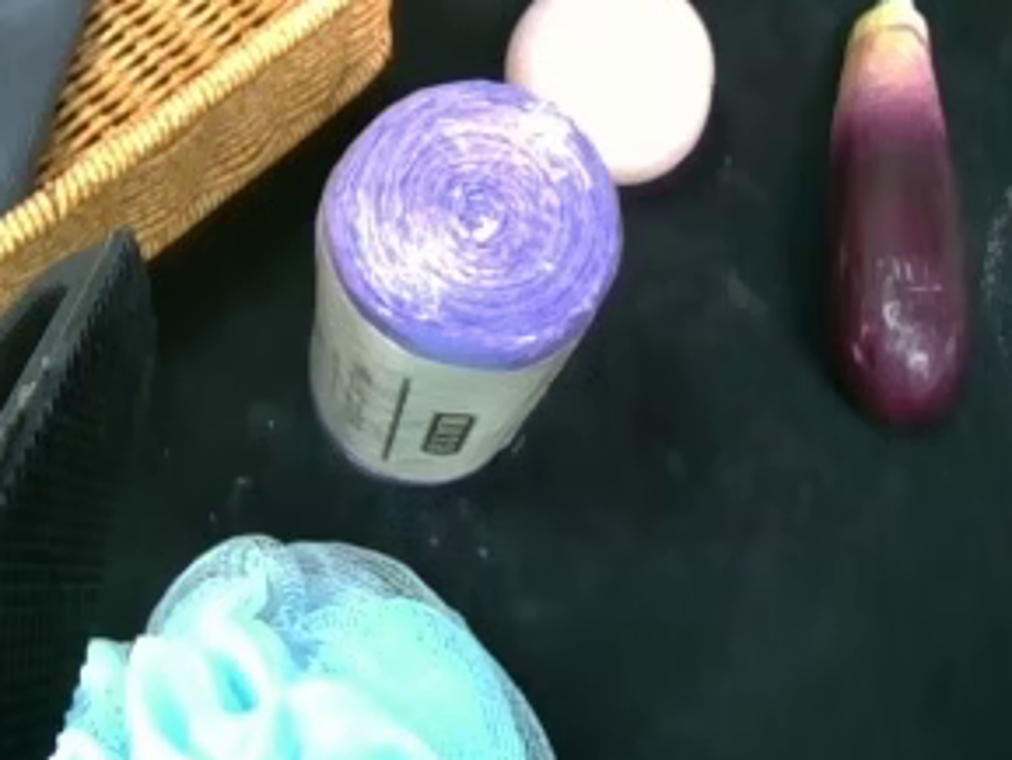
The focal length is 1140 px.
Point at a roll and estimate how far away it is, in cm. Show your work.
Position in the image: (470, 211)
Opposite edges: (324, 195), (564, 360)
Apparent size = sqrt((564 - 324)^2 + (360 - 195)^2) = 291 px
True size: about 6.0 cm
Depth = focal length * true size / apparent size = 1140 * 6.0 / 291 = 23.5 cm
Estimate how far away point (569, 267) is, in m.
0.23
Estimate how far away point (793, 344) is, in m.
0.36
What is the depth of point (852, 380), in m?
0.35
